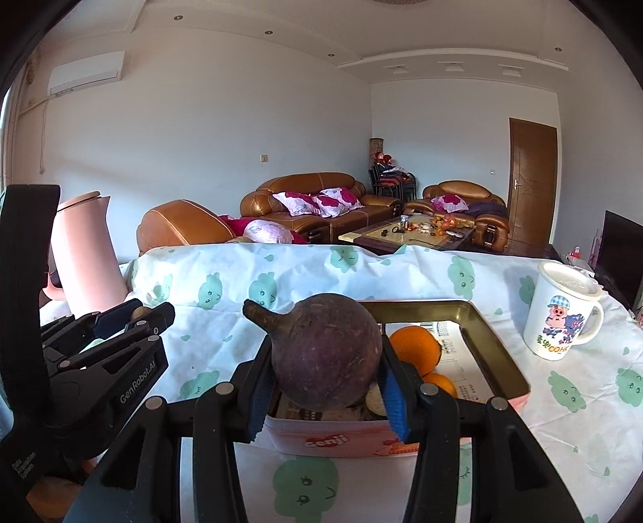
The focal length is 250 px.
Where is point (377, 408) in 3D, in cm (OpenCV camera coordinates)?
(3.7, 9.2, 15.4)

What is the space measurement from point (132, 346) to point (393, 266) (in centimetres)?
30.2

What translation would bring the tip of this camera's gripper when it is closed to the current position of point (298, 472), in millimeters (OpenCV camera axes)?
(-19, 100, 3)

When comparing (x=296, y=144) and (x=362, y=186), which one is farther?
(x=362, y=186)

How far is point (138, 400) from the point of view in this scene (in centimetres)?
7.6

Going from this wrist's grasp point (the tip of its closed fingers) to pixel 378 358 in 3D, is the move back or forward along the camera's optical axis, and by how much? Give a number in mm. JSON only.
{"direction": "back", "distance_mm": 40}

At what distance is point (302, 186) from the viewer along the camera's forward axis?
2873mm

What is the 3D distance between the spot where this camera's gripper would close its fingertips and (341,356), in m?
0.049

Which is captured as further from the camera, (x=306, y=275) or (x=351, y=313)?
(x=306, y=275)

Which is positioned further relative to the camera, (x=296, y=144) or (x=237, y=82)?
(x=296, y=144)

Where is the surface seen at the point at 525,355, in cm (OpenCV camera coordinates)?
(23.8, 9.3, 21.0)

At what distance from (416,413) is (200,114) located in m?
2.833

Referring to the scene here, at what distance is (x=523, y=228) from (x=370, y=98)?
3.676 metres

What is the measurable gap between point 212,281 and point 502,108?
4681 mm

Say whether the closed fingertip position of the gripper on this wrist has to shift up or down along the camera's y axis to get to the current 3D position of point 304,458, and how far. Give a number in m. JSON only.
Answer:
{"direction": "down", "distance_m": 0.095}

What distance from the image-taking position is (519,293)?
27.7 centimetres

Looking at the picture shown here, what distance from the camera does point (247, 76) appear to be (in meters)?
2.091

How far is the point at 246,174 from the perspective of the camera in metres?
2.553

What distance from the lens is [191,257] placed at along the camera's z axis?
1.240 feet

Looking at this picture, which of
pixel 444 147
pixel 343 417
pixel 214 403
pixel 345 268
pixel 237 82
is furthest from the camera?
pixel 444 147

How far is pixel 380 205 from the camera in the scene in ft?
10.859

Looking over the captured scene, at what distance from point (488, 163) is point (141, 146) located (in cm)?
469.6

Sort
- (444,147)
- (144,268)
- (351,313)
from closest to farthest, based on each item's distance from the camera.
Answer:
(351,313)
(144,268)
(444,147)

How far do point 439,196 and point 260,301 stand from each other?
3.841 meters

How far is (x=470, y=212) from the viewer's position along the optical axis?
2886 mm

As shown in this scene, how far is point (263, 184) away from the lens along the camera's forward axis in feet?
8.925

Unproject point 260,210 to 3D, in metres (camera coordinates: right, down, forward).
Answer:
(-0.664, -0.687, 2.436)
